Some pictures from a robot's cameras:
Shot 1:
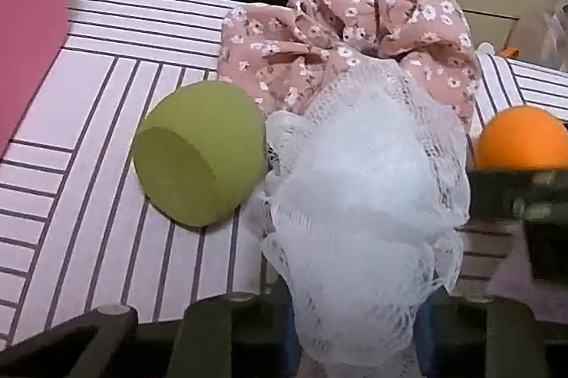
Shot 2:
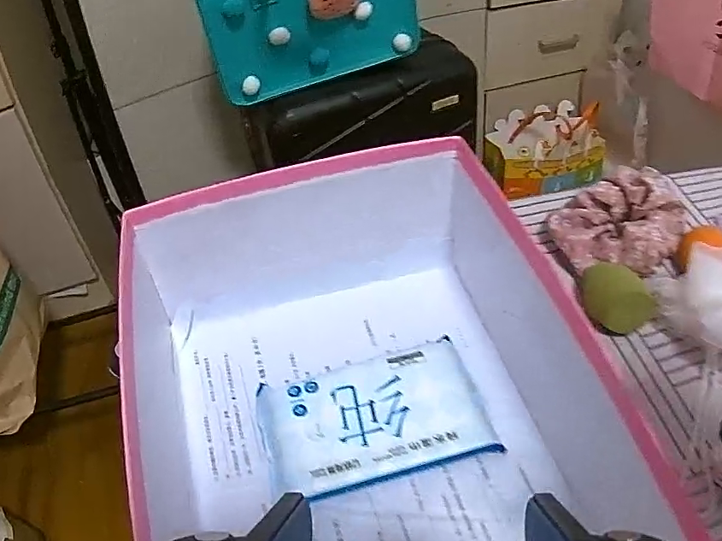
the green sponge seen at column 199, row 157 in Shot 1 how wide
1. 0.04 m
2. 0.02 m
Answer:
1.
